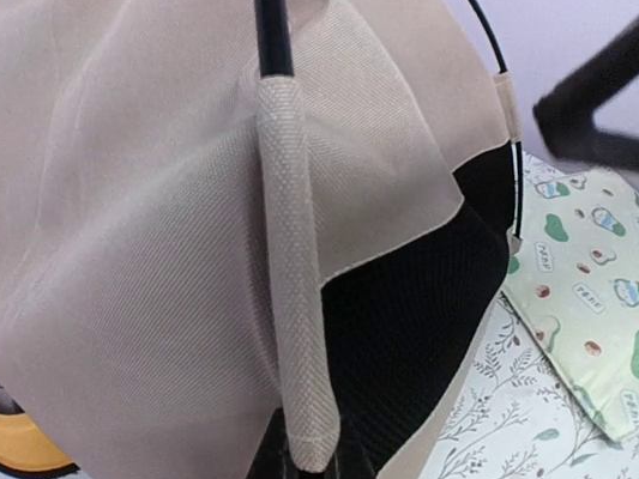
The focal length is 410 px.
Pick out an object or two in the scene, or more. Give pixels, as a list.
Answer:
- black pole [271, 7]
- tan woven sleeve [295, 295]

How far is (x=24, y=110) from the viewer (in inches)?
5.92

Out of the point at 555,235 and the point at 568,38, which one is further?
the point at 568,38

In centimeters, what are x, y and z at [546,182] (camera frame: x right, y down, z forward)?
(32.8, -7.8, 52.6)

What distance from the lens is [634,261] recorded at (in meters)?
0.40

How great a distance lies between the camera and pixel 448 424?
0.30 metres

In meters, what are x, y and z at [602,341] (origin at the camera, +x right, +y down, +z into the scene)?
(0.272, 0.102, 0.323)

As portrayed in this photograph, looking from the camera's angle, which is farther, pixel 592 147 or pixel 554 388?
pixel 554 388

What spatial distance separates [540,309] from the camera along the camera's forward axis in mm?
362

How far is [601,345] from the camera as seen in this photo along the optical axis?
1.049 feet

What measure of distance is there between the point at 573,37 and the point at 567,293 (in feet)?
1.33

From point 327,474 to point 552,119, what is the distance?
0.314 feet

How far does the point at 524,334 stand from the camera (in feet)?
1.17

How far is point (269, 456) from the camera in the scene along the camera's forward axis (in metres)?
0.07

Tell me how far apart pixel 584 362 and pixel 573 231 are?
0.652 feet

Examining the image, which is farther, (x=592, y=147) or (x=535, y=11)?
(x=535, y=11)

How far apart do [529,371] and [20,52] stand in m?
0.44

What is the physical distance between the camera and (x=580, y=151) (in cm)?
8.8
